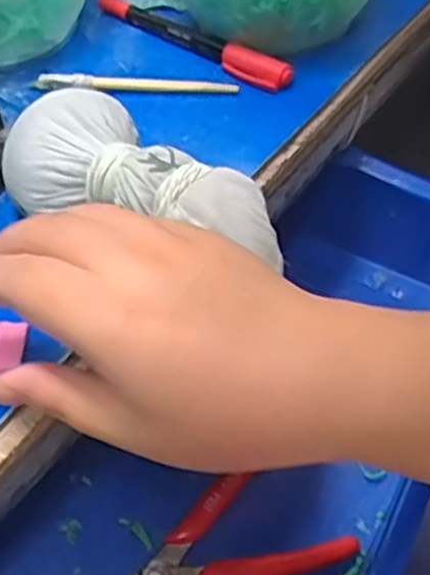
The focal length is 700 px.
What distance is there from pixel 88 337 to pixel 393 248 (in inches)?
12.32

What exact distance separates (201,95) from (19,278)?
20.2cm

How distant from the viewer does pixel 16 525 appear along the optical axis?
1.195 feet

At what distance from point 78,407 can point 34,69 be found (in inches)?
9.88

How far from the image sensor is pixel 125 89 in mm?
376

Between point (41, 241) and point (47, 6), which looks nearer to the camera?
point (41, 241)

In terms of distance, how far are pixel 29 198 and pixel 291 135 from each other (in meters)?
0.139

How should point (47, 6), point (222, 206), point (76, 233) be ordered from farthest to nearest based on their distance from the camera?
point (47, 6)
point (222, 206)
point (76, 233)

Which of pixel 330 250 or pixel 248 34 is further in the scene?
pixel 330 250

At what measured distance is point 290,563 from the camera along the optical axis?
1.209 ft

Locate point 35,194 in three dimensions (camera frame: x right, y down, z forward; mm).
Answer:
(-78, -40, 300)

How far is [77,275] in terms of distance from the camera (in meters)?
0.211

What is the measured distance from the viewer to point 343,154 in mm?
431

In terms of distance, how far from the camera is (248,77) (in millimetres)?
381

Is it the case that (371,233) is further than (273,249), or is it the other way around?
(371,233)

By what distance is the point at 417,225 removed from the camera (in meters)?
0.447

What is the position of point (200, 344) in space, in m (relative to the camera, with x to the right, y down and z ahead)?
(-0.004, 0.016, 0.201)

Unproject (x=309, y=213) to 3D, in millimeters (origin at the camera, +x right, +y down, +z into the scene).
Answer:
(64, -50, 486)

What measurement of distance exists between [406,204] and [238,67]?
0.443ft

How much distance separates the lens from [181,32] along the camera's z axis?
1.307 ft

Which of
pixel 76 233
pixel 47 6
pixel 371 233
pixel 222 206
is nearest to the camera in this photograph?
pixel 76 233

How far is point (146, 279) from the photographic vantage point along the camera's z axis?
0.688 feet

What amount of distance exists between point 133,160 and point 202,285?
0.317 feet
